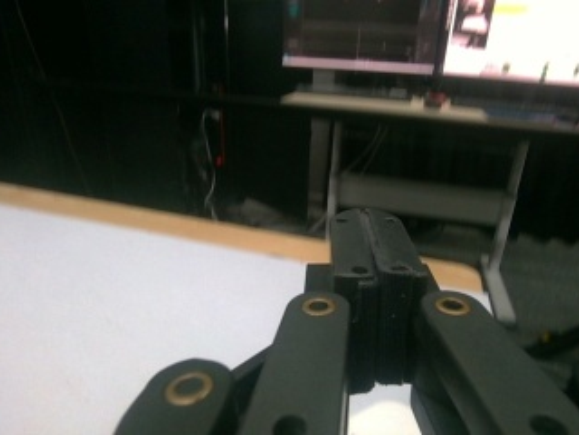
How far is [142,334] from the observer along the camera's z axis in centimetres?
32.8

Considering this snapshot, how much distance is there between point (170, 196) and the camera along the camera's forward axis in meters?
1.779

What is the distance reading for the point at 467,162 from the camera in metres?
2.064

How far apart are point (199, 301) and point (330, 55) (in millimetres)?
1482

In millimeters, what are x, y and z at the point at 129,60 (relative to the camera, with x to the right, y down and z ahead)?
(-635, -625, 1612)

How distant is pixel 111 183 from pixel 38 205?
1.238 metres

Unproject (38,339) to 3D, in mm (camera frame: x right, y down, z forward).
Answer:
(-194, 95, 319)

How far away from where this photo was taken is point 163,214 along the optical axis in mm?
585

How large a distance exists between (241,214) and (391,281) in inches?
86.27

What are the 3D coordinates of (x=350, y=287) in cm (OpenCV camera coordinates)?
(1.2, 1.3, 7.6)

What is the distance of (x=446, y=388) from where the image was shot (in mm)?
59

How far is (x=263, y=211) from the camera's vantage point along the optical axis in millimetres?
2272

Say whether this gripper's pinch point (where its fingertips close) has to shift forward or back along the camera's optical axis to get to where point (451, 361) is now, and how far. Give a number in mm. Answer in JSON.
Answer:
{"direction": "back", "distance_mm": 54}

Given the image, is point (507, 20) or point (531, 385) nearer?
point (531, 385)

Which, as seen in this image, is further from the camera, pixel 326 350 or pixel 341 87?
pixel 341 87

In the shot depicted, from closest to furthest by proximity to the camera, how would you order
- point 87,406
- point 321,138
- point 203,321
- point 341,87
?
point 87,406, point 203,321, point 341,87, point 321,138

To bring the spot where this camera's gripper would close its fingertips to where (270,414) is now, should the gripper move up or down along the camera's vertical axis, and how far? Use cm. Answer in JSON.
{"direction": "down", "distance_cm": 1.8}

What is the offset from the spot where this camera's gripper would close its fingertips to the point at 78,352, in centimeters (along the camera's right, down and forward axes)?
(-17.5, 9.5, 19.4)

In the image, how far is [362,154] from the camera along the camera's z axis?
2.163 meters

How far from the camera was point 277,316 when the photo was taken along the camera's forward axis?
0.352 meters

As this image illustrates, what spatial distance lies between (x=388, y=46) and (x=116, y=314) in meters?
1.540

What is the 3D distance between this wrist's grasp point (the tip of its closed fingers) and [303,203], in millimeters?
2028

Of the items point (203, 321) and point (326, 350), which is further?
point (203, 321)

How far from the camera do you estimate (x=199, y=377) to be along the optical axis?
6.0 centimetres

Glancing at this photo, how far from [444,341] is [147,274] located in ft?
1.293

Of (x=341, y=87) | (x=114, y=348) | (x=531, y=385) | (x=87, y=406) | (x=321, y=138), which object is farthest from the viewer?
(x=321, y=138)

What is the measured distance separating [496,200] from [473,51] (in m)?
0.641
